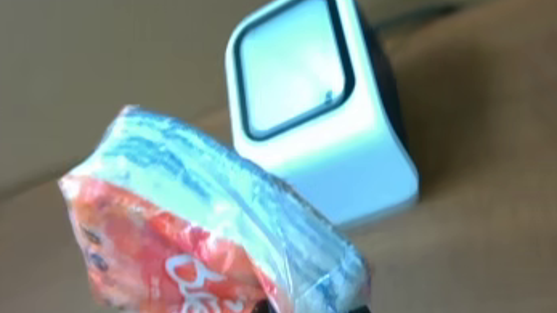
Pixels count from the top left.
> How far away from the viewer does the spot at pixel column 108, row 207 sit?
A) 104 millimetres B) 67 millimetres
A
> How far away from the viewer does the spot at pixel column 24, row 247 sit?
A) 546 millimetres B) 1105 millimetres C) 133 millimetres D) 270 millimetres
A
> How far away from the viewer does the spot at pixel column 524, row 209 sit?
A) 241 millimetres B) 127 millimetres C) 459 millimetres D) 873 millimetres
A
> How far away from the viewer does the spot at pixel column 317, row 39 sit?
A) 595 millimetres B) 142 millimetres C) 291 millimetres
C
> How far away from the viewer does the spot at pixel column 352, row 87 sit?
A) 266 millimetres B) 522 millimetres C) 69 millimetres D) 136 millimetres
A
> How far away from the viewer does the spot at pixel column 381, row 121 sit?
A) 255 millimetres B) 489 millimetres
A
